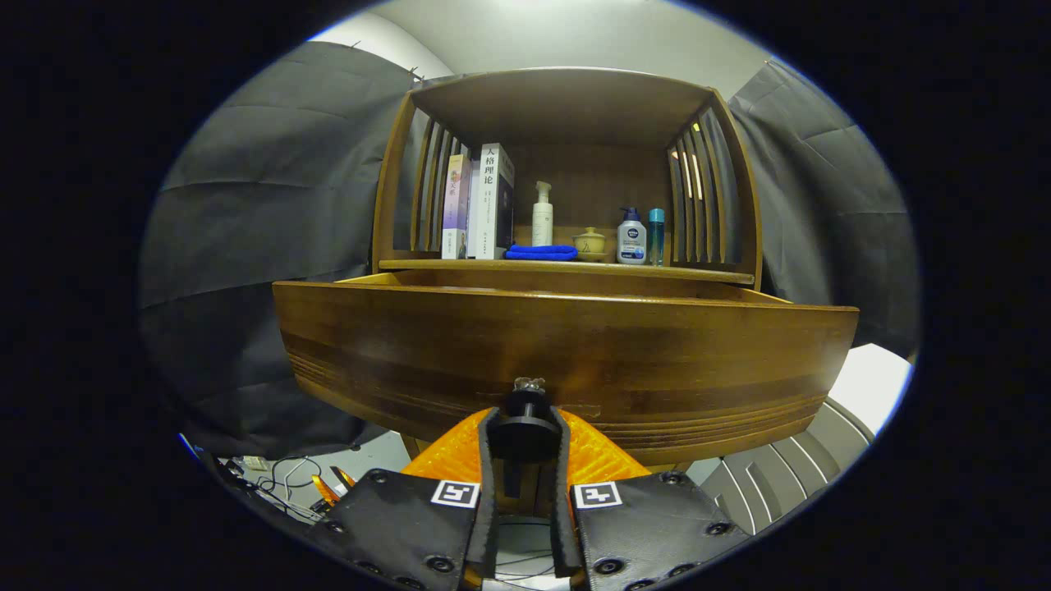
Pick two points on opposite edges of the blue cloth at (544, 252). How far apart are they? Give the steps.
True size ≈ 13.5 cm
Edges: (505, 252), (576, 252)
Apparent size = 576 - 505 = 71 px
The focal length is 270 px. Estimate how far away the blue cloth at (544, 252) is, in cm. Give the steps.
Distance from the camera = focal length · true size / apparent size = 270 · 13.5 / 71 = 51.3 cm
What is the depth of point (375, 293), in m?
0.15
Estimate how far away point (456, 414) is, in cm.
16.5
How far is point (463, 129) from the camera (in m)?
0.49
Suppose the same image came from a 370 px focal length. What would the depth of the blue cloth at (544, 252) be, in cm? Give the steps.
Distance from the camera = focal length · true size / apparent size = 370 · 13.5 / 71 = 70.4 cm
